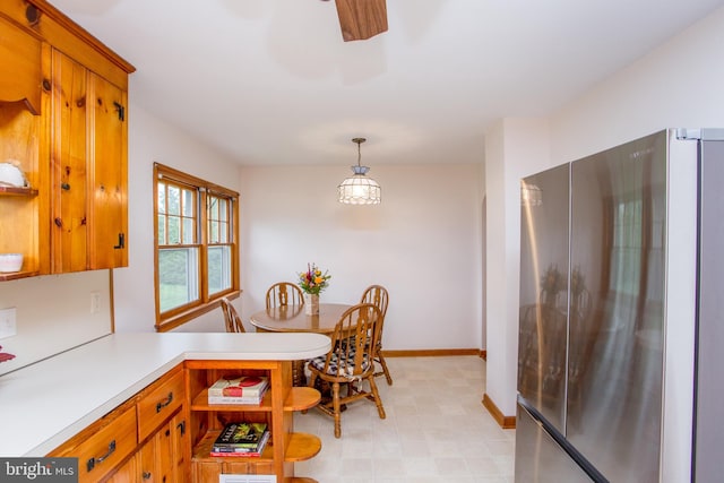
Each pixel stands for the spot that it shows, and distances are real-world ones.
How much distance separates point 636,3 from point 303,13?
1.35 meters

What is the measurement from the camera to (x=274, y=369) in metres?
1.69

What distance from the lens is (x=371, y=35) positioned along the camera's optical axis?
1.11 meters

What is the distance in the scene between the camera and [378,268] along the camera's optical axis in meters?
4.45

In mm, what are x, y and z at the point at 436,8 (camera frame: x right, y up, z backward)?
(300, 944, -1392)

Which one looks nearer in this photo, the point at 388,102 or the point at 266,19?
the point at 266,19

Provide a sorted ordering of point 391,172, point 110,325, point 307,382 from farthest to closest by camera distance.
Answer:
point 391,172 → point 307,382 → point 110,325

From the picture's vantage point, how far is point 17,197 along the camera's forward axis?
1278 millimetres

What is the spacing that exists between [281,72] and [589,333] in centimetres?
192

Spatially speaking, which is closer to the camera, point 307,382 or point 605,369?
point 605,369

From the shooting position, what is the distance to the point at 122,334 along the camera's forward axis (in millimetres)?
2021

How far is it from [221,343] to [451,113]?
2.19 meters

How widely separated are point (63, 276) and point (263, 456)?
1346 millimetres

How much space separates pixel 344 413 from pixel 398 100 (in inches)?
101

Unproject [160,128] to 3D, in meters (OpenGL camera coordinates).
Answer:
(-1.54, 0.86, -2.62)

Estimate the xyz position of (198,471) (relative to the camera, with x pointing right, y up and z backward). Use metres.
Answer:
(-0.82, -1.15, -1.73)

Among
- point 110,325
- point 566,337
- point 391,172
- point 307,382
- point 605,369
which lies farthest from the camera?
point 391,172

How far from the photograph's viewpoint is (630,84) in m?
1.91

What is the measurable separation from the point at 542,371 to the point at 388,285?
2919 mm

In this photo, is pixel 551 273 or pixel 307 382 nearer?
pixel 551 273

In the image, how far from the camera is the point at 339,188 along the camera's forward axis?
10.4 feet

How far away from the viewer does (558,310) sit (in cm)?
145

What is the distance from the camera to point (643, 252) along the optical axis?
3.39ft
